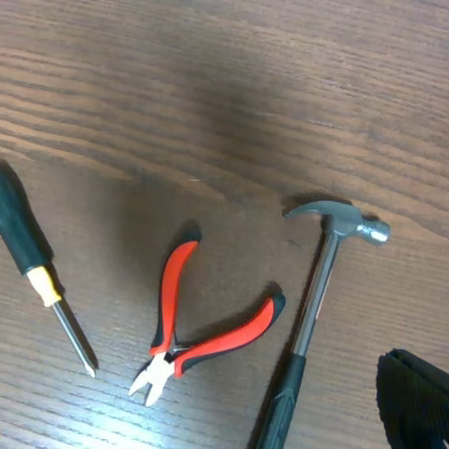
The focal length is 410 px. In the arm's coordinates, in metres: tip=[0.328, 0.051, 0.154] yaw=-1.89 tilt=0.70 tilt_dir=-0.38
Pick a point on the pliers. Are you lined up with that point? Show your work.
Pliers: at (172, 359)
Going straight down, the gripper lands at: (169, 341)
Offset right in the image ≈ 0.003 m
Offset up in the image ≈ -0.011 m
Image right, in the arm's axes = (cos(yaw), sin(yaw)) = (cos(-1.89), sin(-1.89)) = (-0.314, -0.949)
Image up, in the arm's axes = (-sin(yaw), cos(yaw)) = (0.949, -0.314)
Move = offset right × image right + offset up × image up = 0.003 × (-0.314, -0.949) + (-0.011) × (0.949, -0.314) = (-0.011, 0.001) m
Goal = tip + move = (0.328, 0.051) + (-0.011, 0.001) = (0.317, 0.052) m
Distance to move = √((-0.011)² + 0.001²) = 0.011 m
Lined up (within 0.02 m)? 0.011 < 0.02, so yes
